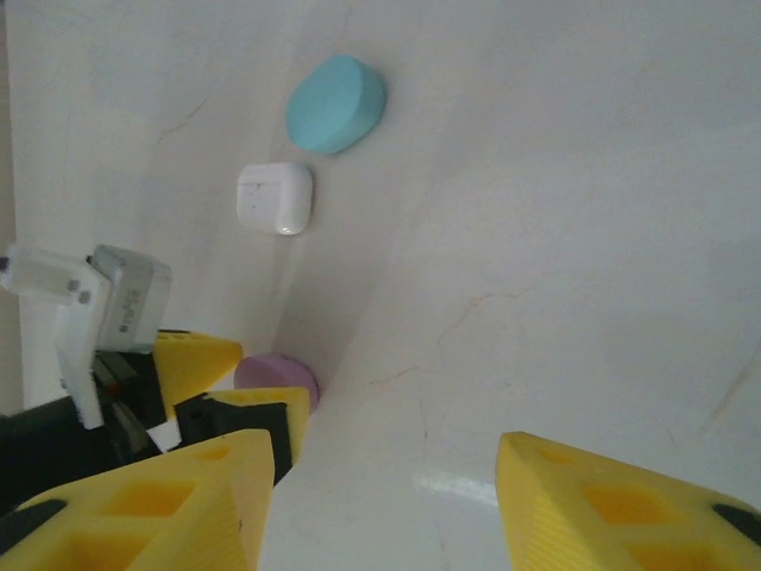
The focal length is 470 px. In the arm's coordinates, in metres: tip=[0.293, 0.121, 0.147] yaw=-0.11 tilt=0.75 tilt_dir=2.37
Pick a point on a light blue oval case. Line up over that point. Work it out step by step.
Light blue oval case: pixel (337, 104)
Where the gripper would land: (567, 358)
Error right in the picture ≈ -0.109 m
Error up in the picture ≈ 0.125 m
Picture right, in the arm's axes = (cos(yaw), sin(yaw)) = (cos(-0.11), sin(-0.11)) = (0.994, -0.110)
Picture up, in the arm's axes = (-sin(yaw), cos(yaw)) = (0.110, 0.994)
Move = error right · picture right + error up · picture up = -0.109 · (0.994, -0.110) + 0.125 · (0.110, 0.994) = (-0.095, 0.136) m
New position = tip + move = (0.293, 0.121) + (-0.095, 0.136) = (0.198, 0.257) m
Length of the move = √((-0.095)² + 0.136²) = 0.166 m
Lined up to begin with (within 0.02 m)? 0.166 ≥ 0.02, so no
